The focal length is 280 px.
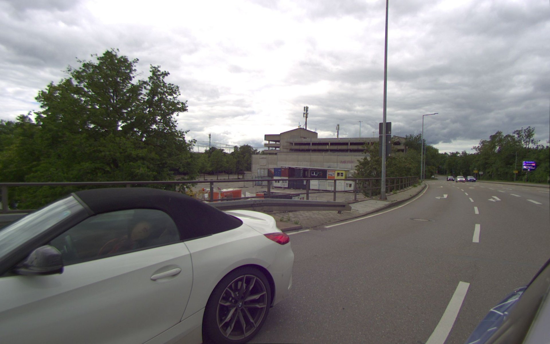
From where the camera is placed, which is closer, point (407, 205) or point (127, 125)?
point (407, 205)

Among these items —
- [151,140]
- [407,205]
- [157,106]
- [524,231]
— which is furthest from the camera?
[157,106]

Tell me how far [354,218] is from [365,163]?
25.0m

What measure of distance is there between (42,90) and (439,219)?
26911 mm

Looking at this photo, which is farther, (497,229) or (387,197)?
(387,197)

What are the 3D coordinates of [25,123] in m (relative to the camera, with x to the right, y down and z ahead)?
(-16.67, -2.93, 19.29)

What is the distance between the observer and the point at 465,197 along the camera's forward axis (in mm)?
17828

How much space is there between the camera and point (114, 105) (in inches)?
657

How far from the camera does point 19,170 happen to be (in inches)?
736

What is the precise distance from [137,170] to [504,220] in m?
14.7

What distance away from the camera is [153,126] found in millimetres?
17351

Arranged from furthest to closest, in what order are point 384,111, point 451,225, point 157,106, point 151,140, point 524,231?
1. point 157,106
2. point 151,140
3. point 384,111
4. point 451,225
5. point 524,231

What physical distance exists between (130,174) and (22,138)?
34.7 ft

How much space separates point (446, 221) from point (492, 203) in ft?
26.7

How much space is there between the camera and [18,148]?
62.6ft

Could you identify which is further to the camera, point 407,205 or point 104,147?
point 104,147

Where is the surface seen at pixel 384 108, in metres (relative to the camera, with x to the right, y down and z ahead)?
(5.70, -2.90, 14.30)

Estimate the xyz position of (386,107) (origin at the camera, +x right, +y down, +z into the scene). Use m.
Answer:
(5.80, -2.95, 14.32)

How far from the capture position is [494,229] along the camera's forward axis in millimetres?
7625

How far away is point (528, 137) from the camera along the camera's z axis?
79671mm

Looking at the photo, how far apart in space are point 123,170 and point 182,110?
5.75m

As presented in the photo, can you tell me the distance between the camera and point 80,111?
51.6 ft

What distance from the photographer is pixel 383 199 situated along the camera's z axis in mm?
14101
